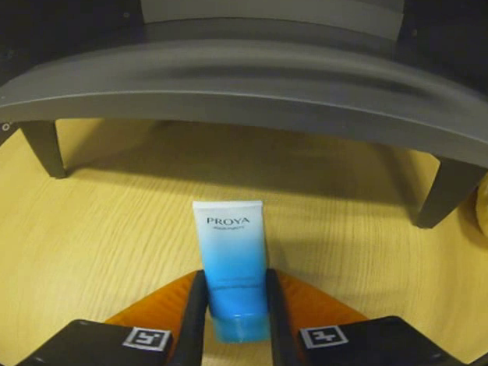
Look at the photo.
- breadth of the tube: 3.4 cm
